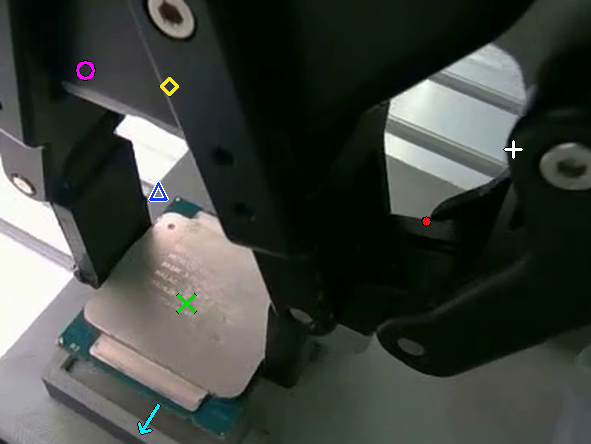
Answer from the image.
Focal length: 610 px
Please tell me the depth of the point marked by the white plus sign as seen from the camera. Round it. 7cm
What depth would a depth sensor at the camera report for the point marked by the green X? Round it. 14cm
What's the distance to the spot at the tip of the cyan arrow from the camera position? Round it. 14cm
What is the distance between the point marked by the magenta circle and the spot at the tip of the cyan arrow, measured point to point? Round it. 9cm
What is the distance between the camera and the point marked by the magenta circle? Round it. 9cm
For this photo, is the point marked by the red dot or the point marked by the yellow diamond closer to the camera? the point marked by the yellow diamond
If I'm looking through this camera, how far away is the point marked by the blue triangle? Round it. 20cm
